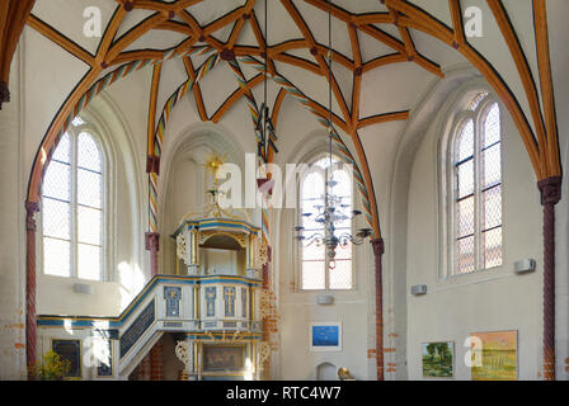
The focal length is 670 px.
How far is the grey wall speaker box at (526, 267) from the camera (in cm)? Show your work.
Edges: (514, 268), (536, 264)
Real span ≈ 39.4 cm
Span in pixels = √((536 − 514)² + (268 − 264)²) = 22 px
Distance = focal length × real span / span in pixels = 670 × 39.4 / 22 = 1199.9 cm
